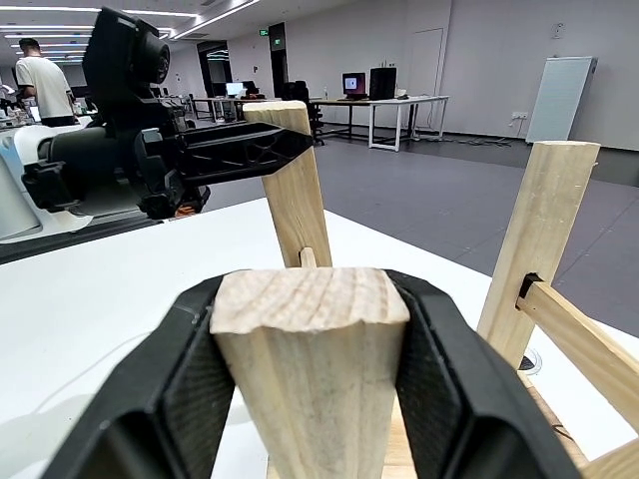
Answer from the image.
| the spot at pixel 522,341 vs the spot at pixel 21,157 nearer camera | The spot at pixel 21,157 |
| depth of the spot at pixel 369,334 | 0.068 m |
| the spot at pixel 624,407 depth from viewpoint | 0.134 m |
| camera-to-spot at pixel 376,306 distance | 0.070 m |
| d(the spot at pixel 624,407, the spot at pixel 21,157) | 0.327 m |
